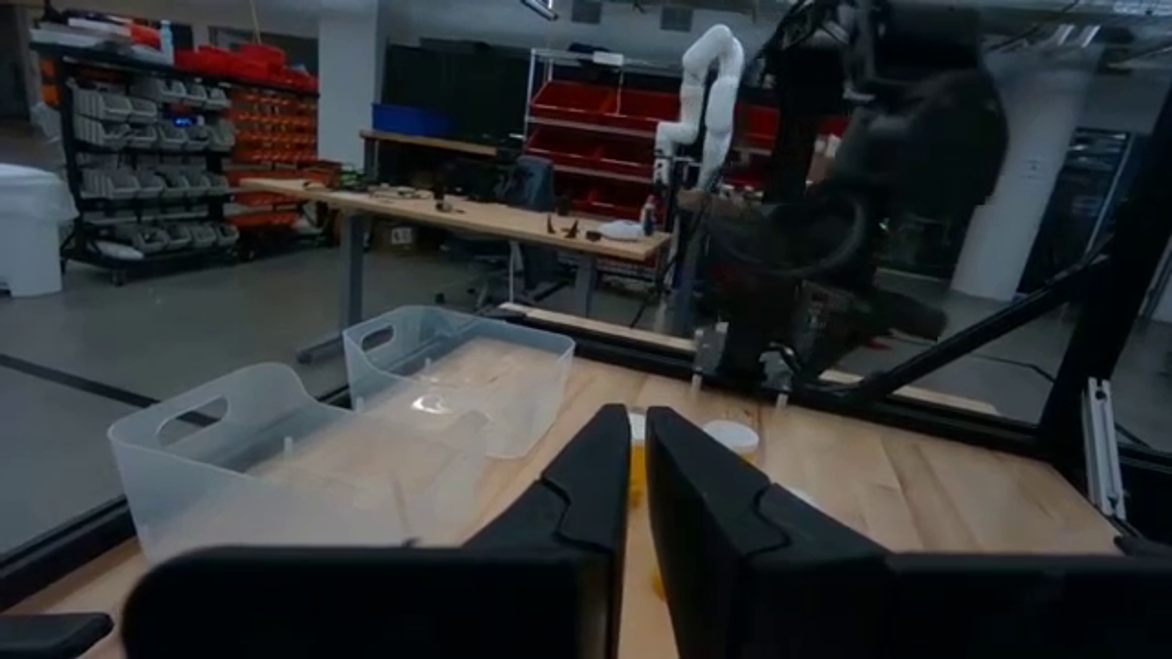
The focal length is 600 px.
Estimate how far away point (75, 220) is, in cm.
323.0
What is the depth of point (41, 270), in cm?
297.8
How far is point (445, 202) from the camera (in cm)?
280.4
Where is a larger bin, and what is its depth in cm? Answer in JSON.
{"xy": [442, 365], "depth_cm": 70.5}
